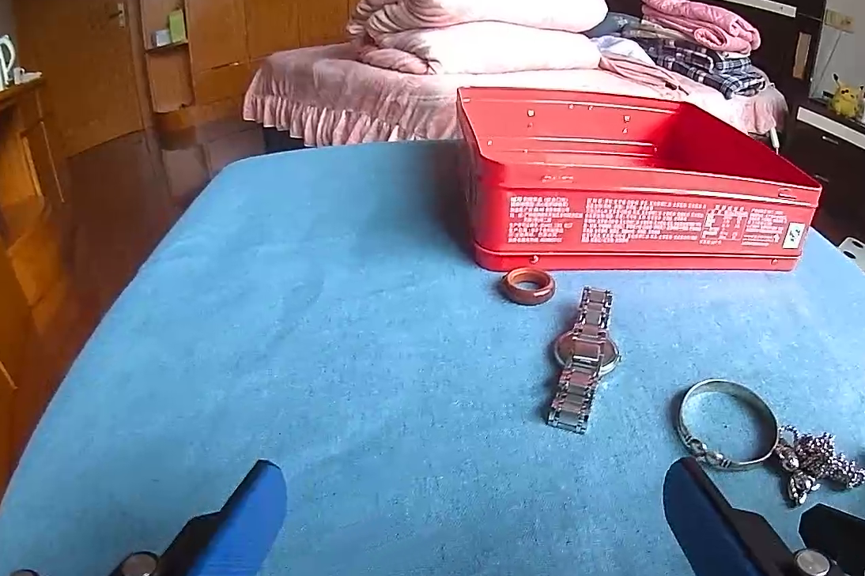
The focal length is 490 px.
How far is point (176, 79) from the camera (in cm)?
255.9
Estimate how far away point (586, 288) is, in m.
0.252
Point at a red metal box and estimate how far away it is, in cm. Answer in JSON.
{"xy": [577, 181], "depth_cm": 25.5}
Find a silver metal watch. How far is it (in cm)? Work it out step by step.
Position in the image: (586, 352)
Edges: (553, 345), (609, 372)
Size in pixels = sqrt((609 - 553)**2 + (372 - 345)**2) = 62 px
Actual size ~ 2.9 cm
Depth = focal length * actual size / size in pixels = 490 * 2.9 / 62 = 22.9 cm
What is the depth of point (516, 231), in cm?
27.3
